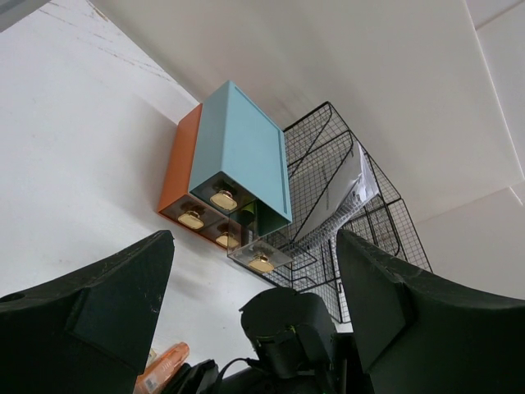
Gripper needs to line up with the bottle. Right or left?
Left
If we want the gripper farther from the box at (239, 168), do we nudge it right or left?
Right
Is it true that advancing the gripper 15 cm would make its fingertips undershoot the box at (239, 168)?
Yes
